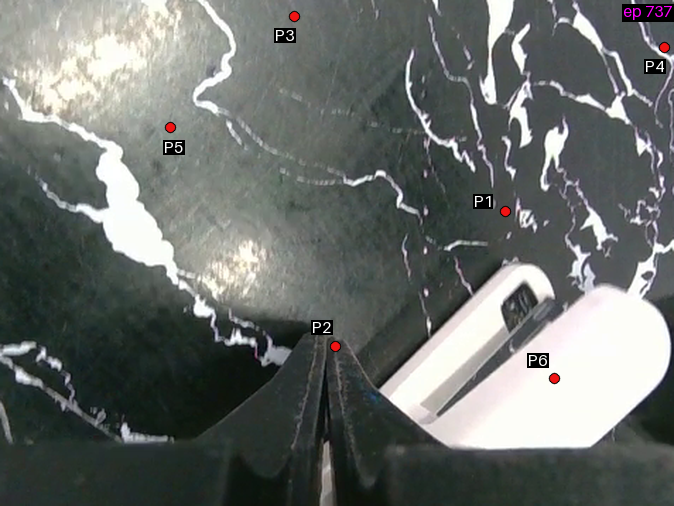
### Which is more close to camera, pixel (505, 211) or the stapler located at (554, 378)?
The stapler located at (554, 378)

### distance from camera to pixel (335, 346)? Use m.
0.129 meters

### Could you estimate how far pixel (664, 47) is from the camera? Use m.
0.208 meters

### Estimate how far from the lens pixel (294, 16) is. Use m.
0.136 meters

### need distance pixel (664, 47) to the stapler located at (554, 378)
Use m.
0.146 meters

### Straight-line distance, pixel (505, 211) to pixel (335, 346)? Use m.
0.082 meters

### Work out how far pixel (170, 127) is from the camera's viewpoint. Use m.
0.125 meters

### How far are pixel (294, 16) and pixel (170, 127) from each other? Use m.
0.041 meters

